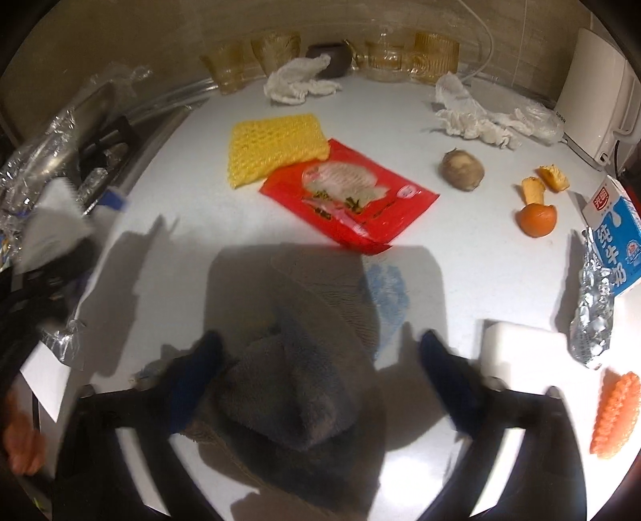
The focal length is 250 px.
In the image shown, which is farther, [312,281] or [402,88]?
[402,88]

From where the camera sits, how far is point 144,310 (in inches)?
5.83

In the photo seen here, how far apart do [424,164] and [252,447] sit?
0.236 m

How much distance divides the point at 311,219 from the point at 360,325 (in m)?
0.082

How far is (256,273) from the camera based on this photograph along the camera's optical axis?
0.153 m

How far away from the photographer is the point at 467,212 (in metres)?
0.161

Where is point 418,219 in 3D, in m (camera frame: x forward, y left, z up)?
(0.161, -0.069, 0.031)

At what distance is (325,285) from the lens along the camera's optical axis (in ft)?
0.445

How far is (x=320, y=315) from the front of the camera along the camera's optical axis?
0.112 meters

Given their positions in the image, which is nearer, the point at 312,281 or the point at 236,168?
the point at 312,281

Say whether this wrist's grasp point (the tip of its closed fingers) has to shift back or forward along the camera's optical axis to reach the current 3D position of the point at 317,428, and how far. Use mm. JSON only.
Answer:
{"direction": "back", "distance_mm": 46}

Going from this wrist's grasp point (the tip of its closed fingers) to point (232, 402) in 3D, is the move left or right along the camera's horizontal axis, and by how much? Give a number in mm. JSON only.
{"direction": "left", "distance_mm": 42}

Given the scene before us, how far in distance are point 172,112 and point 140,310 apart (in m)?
0.371

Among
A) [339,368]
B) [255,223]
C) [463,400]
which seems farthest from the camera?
[255,223]

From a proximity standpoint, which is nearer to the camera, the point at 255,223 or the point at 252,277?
the point at 252,277

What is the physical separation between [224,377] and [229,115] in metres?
0.323

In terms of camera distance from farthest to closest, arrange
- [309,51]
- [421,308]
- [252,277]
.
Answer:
[309,51]
[252,277]
[421,308]

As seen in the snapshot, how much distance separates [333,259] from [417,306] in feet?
0.187

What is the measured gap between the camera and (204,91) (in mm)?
353

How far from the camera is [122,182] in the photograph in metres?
0.231

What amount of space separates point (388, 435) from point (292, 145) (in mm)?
220

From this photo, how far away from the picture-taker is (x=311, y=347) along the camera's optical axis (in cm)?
10.2

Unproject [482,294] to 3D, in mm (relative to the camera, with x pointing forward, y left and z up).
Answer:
(130, -102, -19)

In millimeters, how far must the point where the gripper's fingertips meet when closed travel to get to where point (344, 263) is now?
43

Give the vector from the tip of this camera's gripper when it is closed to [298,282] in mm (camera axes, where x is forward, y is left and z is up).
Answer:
(6, 12, 26)

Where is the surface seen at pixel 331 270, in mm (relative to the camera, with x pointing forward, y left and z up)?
(143, -7, -4)

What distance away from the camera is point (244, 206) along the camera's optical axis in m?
0.184
